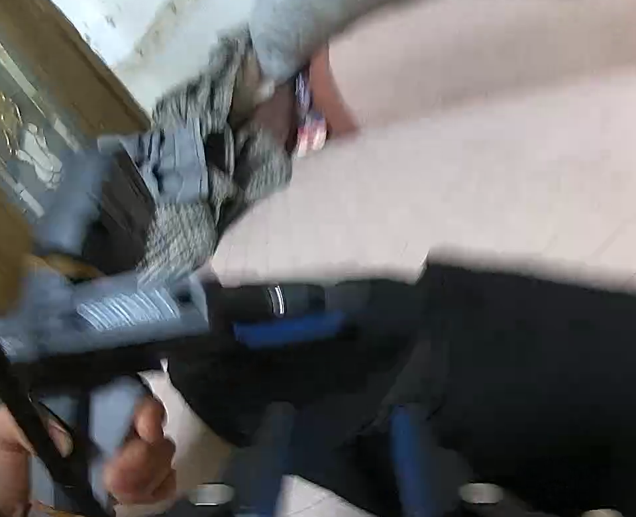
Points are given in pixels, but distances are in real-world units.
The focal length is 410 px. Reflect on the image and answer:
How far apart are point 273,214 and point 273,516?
412mm

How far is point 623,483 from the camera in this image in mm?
102

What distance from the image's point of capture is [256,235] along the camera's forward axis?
45.2 centimetres

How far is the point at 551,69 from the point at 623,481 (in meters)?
0.461

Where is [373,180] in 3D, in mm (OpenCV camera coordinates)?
(56, -80, 412)

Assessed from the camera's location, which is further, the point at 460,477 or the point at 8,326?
the point at 8,326

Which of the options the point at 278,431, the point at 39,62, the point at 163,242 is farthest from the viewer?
the point at 39,62

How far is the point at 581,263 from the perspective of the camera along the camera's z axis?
212mm

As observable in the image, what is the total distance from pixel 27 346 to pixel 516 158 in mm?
366

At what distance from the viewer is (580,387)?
0.466 feet

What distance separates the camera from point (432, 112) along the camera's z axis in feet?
1.587

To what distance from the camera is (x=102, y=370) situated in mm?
124

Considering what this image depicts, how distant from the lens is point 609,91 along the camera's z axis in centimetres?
33.4

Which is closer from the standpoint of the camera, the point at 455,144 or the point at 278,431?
the point at 278,431

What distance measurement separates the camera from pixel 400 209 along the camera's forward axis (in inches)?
13.83

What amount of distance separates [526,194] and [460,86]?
0.262 m

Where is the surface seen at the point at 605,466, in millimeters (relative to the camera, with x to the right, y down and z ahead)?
(108, 75, 110)

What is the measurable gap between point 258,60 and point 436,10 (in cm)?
31.9

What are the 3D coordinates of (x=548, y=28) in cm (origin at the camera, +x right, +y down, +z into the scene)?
(26.3, -28.2, 37.1)

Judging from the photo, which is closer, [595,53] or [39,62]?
[595,53]

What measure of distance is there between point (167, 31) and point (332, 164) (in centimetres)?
77.0

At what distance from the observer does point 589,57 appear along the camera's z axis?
360mm

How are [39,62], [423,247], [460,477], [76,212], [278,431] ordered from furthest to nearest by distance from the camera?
[39,62] > [423,247] > [76,212] > [278,431] > [460,477]
